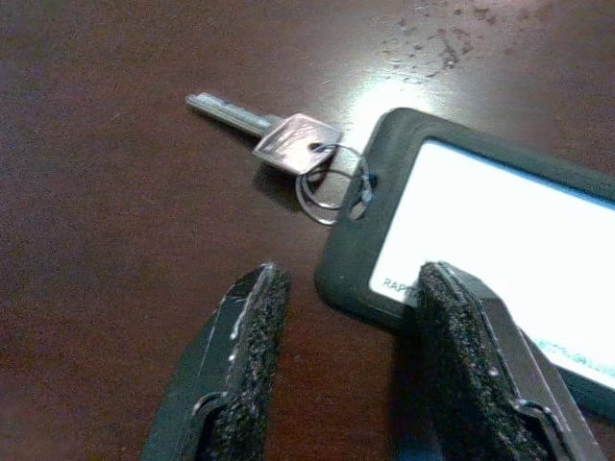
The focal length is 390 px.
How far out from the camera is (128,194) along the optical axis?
12.9 cm

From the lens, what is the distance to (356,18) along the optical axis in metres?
0.145

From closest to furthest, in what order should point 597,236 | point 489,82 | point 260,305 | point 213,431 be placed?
point 213,431 → point 260,305 → point 597,236 → point 489,82

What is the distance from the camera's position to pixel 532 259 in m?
0.110

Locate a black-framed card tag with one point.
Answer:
(480, 240)

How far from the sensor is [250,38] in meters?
0.143

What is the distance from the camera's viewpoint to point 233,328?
0.075m

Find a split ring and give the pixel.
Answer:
[332, 187]

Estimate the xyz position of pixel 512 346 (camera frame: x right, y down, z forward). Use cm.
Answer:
(3.6, 2.1, 6.9)

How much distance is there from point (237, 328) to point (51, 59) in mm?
138

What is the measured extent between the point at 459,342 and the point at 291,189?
70mm

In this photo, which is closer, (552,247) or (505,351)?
(505,351)

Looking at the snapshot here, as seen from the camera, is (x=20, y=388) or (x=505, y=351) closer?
(x=505, y=351)

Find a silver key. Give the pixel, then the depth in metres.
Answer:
[264, 135], 0.123 metres

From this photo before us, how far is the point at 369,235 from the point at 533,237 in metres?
0.047

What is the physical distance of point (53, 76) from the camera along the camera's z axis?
0.473 ft

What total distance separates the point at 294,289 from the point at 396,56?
9.1 cm

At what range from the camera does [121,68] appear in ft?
0.470

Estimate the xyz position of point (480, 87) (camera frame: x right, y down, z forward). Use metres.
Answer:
(0.059, -0.049, 0.134)

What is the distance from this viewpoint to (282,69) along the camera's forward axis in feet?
0.455
